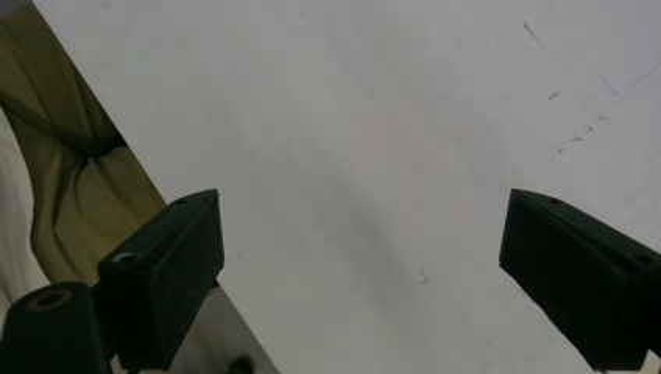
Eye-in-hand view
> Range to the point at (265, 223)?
Approximately 20.4 centimeters.
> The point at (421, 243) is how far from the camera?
Approximately 19.5 centimeters.
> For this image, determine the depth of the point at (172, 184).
Approximately 21.2 centimeters.
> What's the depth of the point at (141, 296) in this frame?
Approximately 6.1 centimeters.
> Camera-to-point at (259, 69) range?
Approximately 21.2 centimeters.
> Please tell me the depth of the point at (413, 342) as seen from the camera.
Approximately 19.1 centimeters.
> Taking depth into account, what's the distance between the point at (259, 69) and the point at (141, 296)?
Approximately 17.8 centimeters.
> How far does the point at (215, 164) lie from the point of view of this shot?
Approximately 21.0 centimeters.
